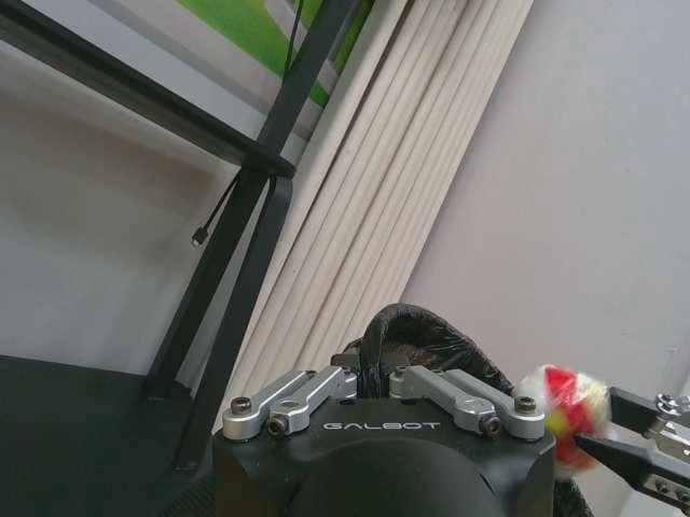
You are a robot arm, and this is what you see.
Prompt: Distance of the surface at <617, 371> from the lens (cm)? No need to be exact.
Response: 71 cm

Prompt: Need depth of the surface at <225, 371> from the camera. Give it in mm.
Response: 686 mm

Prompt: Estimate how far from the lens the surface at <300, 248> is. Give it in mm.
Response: 872 mm

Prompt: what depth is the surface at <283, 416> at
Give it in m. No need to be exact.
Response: 0.15 m

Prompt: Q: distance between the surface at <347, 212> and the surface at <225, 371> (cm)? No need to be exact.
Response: 41 cm

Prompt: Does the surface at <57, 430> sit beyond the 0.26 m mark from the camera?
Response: Yes

